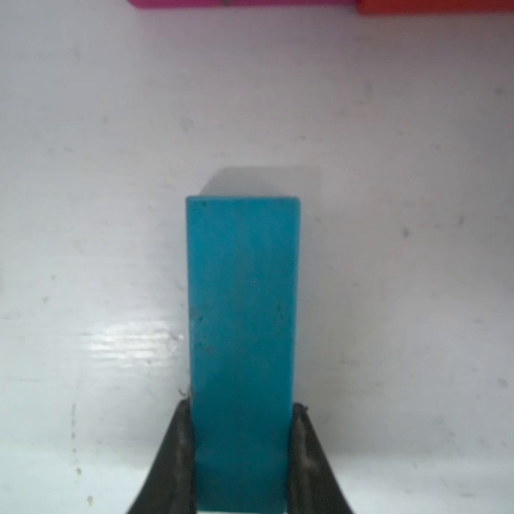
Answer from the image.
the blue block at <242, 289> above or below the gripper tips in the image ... above
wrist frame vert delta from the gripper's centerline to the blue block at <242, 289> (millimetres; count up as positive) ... +47
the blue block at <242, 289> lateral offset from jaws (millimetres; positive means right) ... -4
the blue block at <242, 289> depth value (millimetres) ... 75
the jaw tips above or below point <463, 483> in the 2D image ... above
